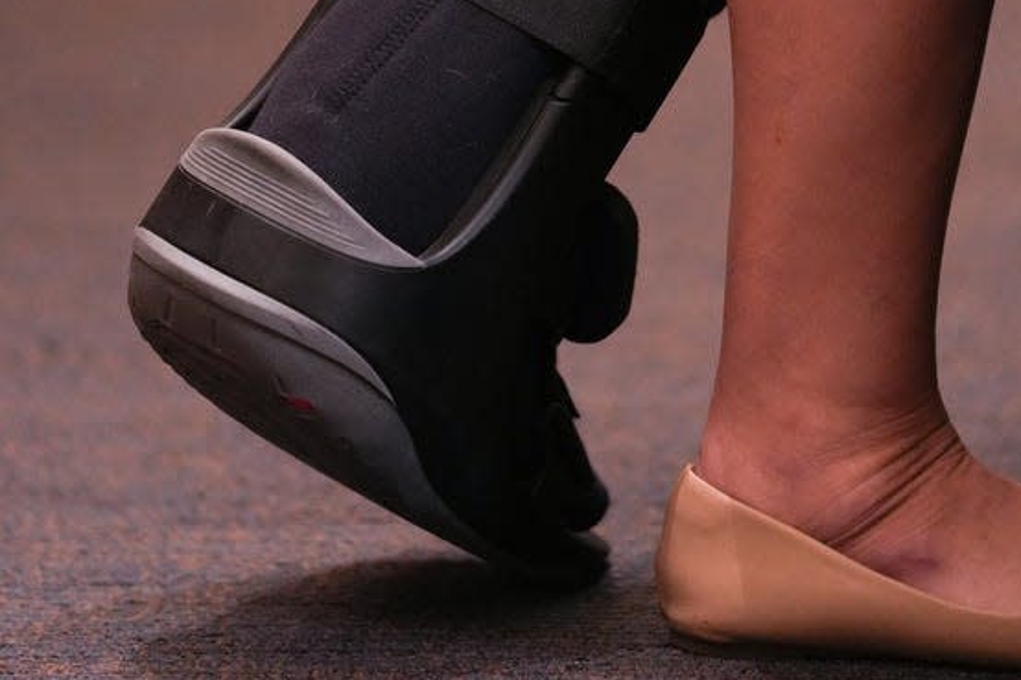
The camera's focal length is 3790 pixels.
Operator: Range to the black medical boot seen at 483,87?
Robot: 1.49 metres
